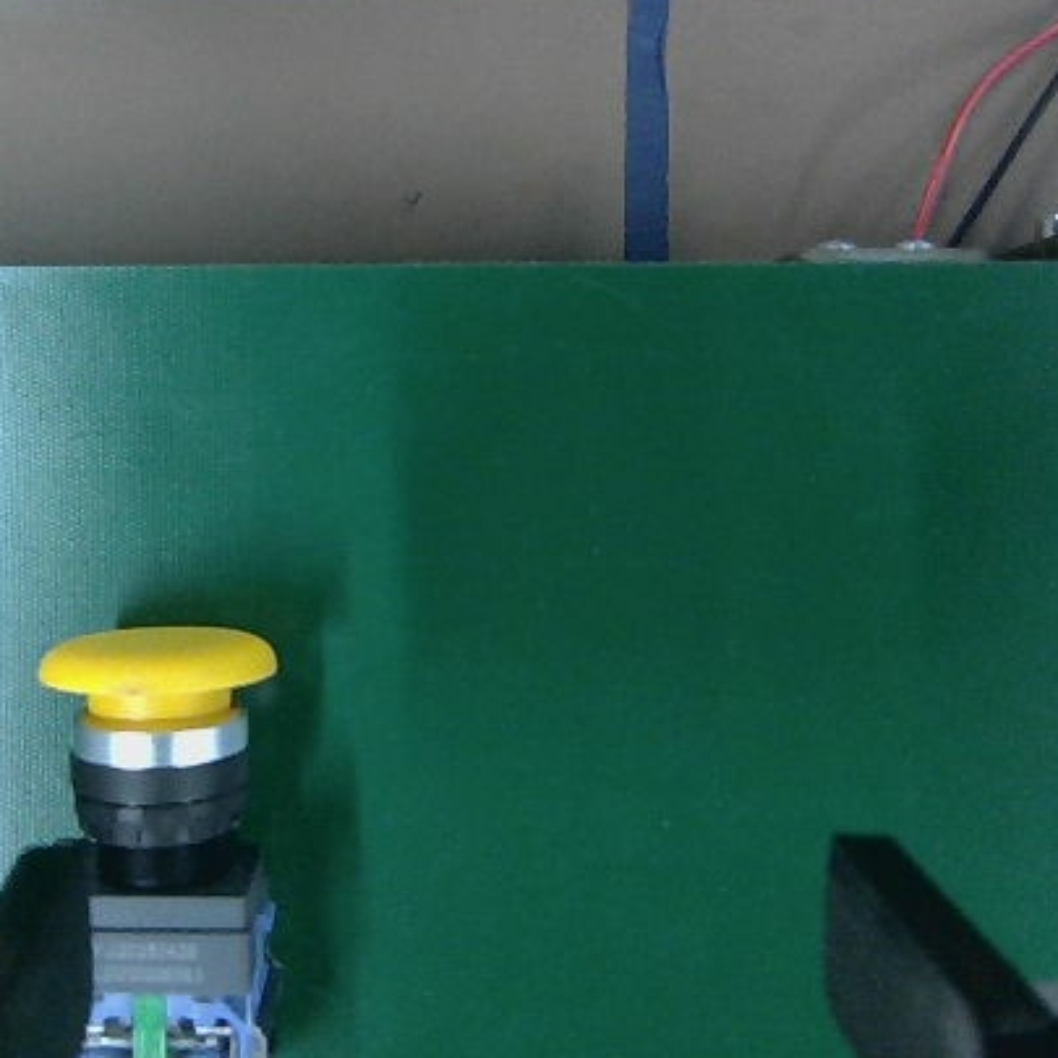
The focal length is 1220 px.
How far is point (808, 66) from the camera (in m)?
0.287
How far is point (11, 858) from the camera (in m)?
0.223
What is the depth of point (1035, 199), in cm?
28.4
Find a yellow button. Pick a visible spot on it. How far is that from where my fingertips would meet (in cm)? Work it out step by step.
Where the fingertips would meet: pixel (449, 868), depth: about 16.0 cm
Yellow button: pixel (137, 677), depth: about 20.1 cm
Forward = object depth - fingertip depth = 20.1 - 16.0 = 4.1 cm
Right of the fingertips: about -4.9 cm
Down from the fingertips: about -1.7 cm
Distance = sqrt(forward^2 + right^2 + down^2) = sqrt(4.1^2 + (-4.9)^2 + (-1.7)^2) = 6.6 cm
